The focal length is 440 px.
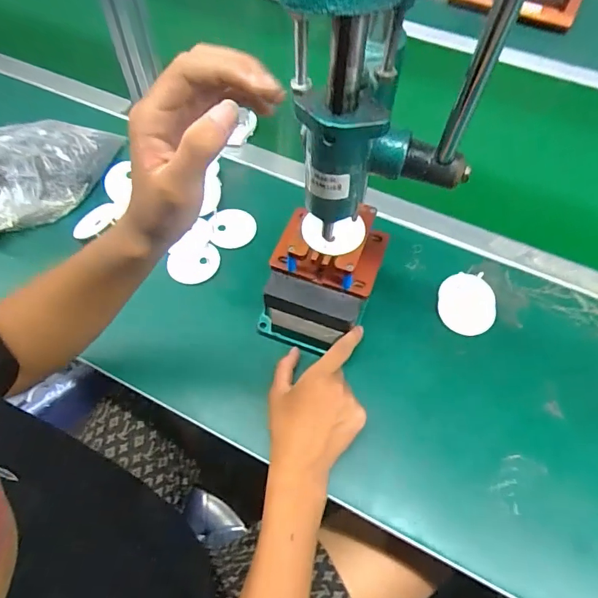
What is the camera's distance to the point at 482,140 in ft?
2.140

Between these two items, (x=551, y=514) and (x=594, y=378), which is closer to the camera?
(x=551, y=514)

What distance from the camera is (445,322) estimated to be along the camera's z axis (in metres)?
0.521

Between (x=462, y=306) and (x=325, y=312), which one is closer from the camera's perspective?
(x=325, y=312)

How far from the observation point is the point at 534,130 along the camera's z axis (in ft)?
2.283

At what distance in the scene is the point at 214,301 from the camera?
1.755 ft

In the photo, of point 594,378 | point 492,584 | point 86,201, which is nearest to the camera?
point 492,584

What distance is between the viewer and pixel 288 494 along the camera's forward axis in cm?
39.6

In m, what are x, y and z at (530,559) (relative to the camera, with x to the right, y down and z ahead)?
(0.211, 0.237, 0.405)

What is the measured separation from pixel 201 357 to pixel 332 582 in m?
0.297

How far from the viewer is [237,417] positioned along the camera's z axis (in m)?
0.461

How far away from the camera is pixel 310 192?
36.1 centimetres

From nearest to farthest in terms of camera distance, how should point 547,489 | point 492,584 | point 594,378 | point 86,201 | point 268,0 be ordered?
point 492,584 < point 547,489 < point 594,378 < point 86,201 < point 268,0

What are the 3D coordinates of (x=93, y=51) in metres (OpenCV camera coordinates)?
(-0.430, -0.518, 0.930)

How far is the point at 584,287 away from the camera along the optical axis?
54.5 cm

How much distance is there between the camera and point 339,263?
1.438ft

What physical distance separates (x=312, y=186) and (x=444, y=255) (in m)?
0.287

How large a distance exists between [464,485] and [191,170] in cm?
38.9

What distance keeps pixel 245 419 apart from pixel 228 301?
145 mm

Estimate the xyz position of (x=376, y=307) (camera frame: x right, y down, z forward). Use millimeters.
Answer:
(94, 11, 539)

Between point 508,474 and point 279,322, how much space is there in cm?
27.7

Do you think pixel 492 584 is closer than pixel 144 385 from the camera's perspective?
Yes

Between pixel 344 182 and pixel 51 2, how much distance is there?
0.965 m
